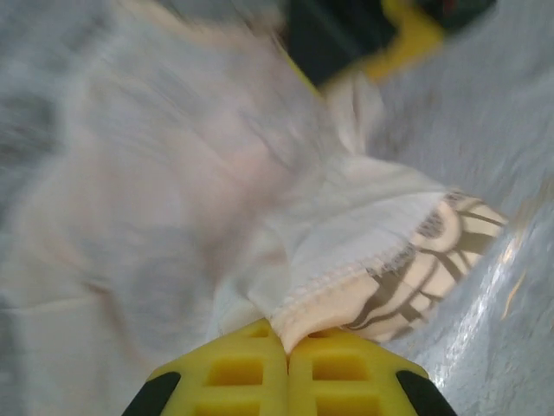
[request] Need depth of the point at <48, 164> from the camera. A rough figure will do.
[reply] about 309 millimetres
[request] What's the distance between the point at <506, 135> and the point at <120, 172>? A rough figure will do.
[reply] about 326 millimetres
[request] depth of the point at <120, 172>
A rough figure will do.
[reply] about 300 millimetres
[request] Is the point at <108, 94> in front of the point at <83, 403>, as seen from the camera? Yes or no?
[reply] no
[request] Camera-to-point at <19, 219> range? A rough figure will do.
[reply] about 301 millimetres
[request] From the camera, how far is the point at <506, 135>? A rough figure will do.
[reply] about 270 millimetres
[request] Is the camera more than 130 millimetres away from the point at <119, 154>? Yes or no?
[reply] yes
